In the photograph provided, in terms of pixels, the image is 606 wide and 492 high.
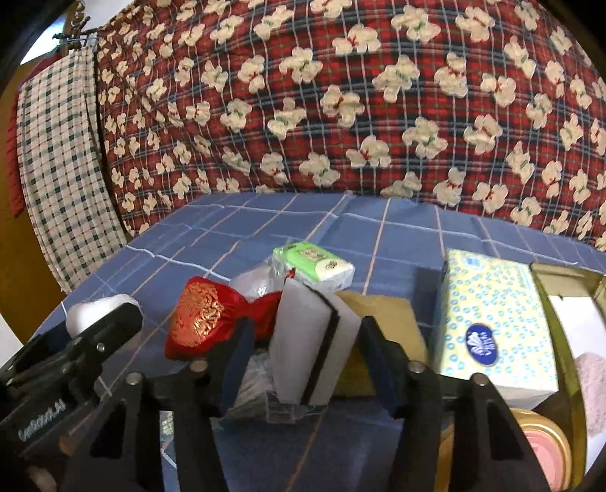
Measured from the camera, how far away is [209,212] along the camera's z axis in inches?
17.21

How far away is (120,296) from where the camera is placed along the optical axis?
10.3 cm

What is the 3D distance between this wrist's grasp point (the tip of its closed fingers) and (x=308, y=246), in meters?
0.123

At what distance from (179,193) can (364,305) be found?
0.664 meters

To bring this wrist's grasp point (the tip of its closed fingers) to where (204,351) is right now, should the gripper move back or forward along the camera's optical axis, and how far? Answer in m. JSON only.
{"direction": "forward", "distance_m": 0.022}

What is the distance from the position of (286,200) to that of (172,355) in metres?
0.346

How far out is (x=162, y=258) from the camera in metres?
0.307

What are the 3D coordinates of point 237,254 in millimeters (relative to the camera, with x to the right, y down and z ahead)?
(-89, -8, 293)

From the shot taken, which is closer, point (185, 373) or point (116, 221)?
point (185, 373)

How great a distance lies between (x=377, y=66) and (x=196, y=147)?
1.452 ft

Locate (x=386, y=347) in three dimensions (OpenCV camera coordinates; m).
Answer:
(0.032, 0.035, 0.084)

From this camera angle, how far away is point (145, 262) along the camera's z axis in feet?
0.994

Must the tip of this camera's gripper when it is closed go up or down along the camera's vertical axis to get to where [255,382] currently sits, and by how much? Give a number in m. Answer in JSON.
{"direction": "down", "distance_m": 0.034}

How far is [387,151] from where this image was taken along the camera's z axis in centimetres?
34.5

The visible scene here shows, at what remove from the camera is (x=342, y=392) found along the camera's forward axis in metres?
0.120

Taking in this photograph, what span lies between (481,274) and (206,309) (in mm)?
215

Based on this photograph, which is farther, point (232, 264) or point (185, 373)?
point (232, 264)

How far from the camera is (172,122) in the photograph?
43.5 centimetres

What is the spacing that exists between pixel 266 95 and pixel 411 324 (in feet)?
1.375

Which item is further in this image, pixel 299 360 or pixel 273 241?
pixel 273 241

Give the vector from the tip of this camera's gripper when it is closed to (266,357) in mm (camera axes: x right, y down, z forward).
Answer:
(-26, 23, 4)

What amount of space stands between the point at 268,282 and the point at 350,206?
0.245m

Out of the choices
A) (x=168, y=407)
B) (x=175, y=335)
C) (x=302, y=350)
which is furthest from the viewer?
(x=175, y=335)

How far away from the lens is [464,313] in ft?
0.390

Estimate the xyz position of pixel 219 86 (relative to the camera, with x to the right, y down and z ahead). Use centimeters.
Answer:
(-17.3, -35.1, 34.5)

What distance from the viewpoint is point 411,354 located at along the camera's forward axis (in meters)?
0.117

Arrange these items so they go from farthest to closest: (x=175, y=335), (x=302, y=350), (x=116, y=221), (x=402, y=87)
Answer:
(x=116, y=221)
(x=402, y=87)
(x=175, y=335)
(x=302, y=350)
